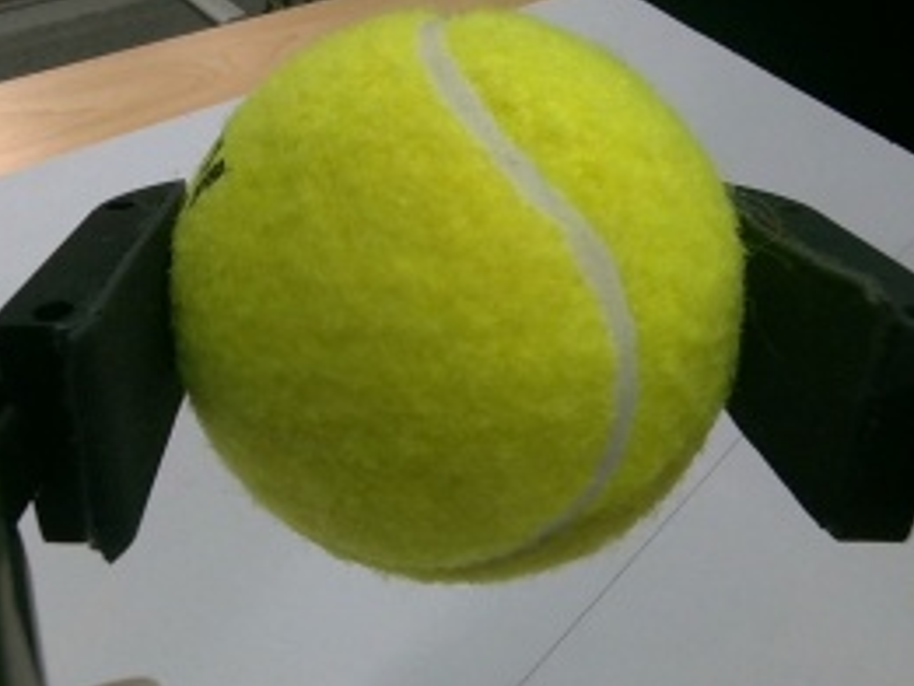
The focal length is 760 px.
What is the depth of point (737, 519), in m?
0.289
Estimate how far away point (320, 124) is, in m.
0.079
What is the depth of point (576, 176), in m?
0.075
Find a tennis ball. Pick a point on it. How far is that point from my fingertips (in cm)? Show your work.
Where the fingertips would meet: at (429, 268), depth ≈ 10.8 cm
Tennis ball: at (453, 281), depth ≈ 7.3 cm
Ahead = object depth - fingertip depth = 7.3 - 10.8 = -3.5 cm
Right of the fingertips ≈ 0.1 cm
Down from the fingertips ≈ 0.3 cm
Total distance = √(ahead² + right² + down²) = √((-3.5)² + 0.1² + 0.3²) = 3.5 cm
